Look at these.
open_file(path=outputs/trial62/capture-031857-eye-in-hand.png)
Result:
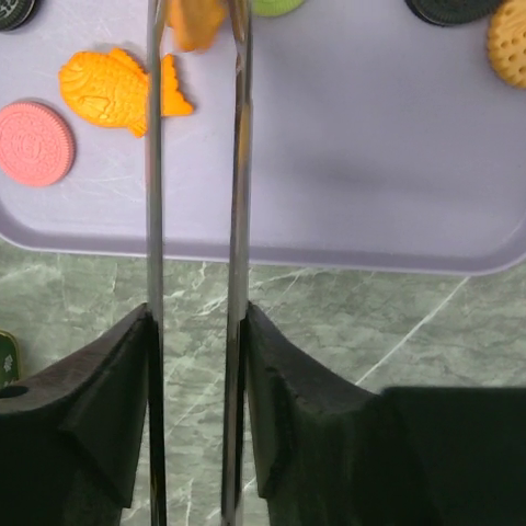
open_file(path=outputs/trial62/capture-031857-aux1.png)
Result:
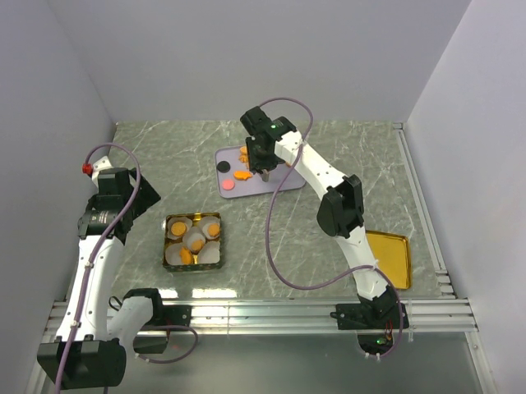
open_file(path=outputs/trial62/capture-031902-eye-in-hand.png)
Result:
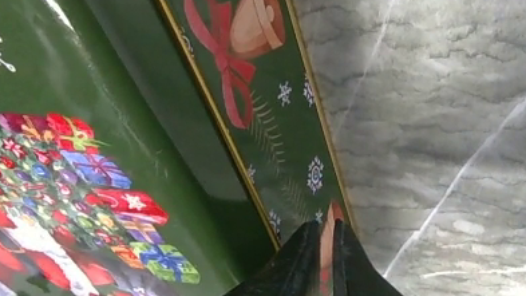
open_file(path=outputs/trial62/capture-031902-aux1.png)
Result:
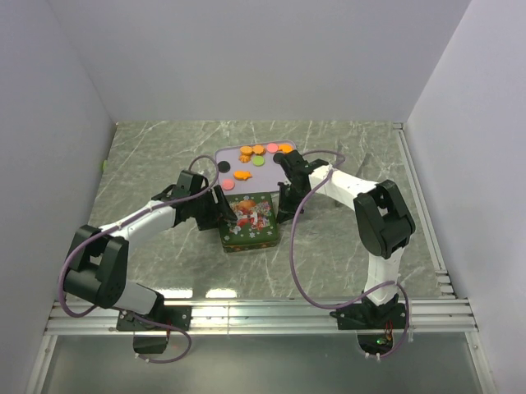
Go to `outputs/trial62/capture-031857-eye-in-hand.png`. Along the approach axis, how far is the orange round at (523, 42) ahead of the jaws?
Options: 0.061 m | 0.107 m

0.107 m

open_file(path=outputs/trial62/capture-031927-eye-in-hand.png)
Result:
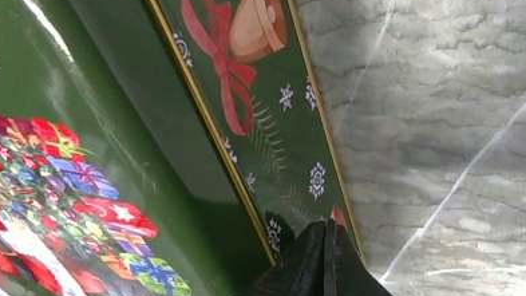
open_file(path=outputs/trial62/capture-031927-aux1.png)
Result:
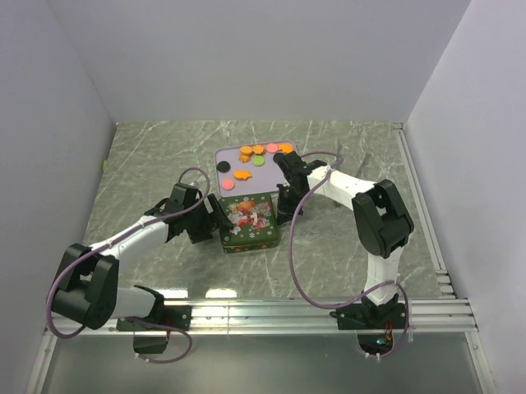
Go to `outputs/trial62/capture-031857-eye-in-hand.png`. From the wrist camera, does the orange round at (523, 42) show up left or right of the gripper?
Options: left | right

right

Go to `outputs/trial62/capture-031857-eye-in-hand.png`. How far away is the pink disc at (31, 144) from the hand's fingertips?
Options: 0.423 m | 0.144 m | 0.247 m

0.144 m

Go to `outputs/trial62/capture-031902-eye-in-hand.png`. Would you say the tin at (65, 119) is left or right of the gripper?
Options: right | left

left

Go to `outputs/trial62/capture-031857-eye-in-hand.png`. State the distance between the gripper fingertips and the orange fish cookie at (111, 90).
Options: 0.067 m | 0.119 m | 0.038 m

0.119 m

